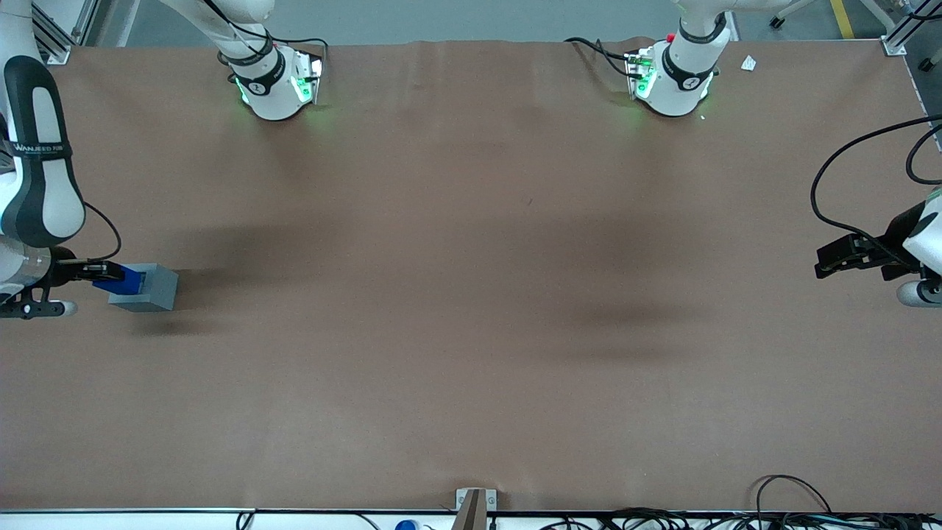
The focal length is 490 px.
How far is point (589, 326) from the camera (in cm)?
108.2
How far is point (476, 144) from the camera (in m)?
1.241
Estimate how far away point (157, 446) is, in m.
1.012
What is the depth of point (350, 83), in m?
1.336
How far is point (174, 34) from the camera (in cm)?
247.8
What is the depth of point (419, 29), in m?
2.446
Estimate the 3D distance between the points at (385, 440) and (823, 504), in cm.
87.1
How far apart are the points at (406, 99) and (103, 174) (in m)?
0.804
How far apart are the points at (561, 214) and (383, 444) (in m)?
0.660
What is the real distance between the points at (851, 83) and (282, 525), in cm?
174.7
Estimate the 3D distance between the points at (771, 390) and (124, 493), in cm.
134.9
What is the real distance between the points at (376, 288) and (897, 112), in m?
1.426
